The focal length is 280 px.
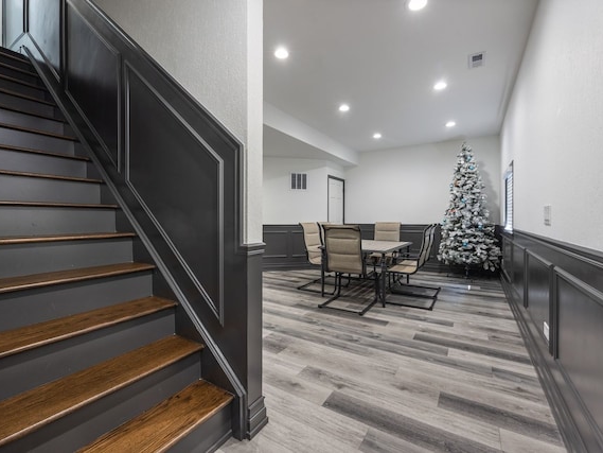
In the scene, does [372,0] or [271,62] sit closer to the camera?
[372,0]

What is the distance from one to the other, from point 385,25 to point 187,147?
85.5 inches

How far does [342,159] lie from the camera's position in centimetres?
665

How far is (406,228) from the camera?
6.48m

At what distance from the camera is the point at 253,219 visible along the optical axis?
147 centimetres

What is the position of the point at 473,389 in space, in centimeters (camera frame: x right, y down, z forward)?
(111, 106, 175)

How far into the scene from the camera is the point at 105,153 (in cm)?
217

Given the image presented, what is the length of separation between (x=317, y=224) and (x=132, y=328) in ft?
11.1

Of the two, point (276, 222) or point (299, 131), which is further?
point (276, 222)

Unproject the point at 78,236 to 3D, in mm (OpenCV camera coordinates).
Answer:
(-1299, 57, 1653)

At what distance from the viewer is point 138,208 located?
6.22 ft

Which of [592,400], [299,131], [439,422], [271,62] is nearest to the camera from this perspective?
[592,400]

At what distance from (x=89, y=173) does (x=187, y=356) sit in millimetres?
1694

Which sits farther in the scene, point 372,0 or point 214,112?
point 372,0

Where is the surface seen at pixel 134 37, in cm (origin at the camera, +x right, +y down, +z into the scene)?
(-122, -138, 205)

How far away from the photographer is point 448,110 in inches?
173

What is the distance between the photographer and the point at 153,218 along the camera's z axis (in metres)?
1.82

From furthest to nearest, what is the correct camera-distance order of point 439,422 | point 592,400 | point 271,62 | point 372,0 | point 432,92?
point 432,92
point 271,62
point 372,0
point 439,422
point 592,400

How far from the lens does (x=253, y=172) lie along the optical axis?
145 centimetres

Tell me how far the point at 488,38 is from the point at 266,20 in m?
2.14

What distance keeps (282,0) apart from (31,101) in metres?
2.29

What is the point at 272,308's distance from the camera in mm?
3461

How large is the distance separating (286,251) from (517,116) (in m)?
4.65
